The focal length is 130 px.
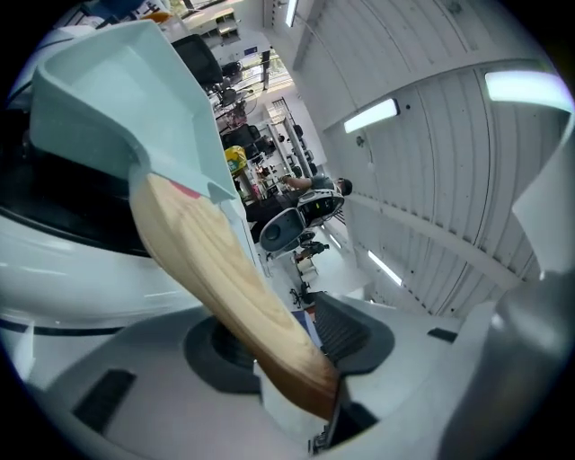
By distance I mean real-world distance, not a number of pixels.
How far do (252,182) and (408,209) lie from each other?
2620 mm

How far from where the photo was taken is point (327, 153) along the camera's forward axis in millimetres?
3273

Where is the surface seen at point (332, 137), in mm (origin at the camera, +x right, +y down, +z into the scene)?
(1132, -2316, 2943)

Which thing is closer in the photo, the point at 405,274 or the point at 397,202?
the point at 397,202

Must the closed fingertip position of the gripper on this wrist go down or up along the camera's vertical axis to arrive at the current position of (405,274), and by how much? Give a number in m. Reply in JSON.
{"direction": "down", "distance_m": 0.990}

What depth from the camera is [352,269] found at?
4787 mm

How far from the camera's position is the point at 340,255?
517.0 centimetres

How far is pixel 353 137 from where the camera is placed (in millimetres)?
2272

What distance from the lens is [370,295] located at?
15.155 feet

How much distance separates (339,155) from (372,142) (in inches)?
50.83

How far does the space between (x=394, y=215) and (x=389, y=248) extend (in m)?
1.15

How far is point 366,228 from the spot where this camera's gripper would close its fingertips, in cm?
421.3

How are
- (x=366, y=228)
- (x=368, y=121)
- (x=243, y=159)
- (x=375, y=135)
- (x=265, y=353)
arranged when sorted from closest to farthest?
(x=265, y=353) → (x=243, y=159) → (x=368, y=121) → (x=375, y=135) → (x=366, y=228)

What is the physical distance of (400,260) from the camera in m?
2.58

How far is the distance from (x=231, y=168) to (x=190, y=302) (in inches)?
11.27

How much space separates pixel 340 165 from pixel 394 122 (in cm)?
205.4

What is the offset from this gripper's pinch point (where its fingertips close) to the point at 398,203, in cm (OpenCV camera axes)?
(201.2, -53.6, 194.8)

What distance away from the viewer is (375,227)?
3.17 metres

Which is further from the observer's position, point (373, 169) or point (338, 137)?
point (338, 137)

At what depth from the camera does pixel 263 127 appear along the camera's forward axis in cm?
265.9

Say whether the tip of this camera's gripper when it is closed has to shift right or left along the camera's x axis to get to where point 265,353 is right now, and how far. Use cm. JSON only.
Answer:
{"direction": "left", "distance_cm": 1.8}

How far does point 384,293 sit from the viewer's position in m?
3.81

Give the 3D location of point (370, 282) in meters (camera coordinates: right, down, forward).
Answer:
(3.045, 1.945, 4.368)

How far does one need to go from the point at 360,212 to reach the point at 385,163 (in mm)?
1826

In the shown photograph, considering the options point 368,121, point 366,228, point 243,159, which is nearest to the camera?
point 243,159

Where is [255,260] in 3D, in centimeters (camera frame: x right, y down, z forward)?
(-11.7, 11.1, 48.2)

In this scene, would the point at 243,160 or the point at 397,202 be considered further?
the point at 397,202
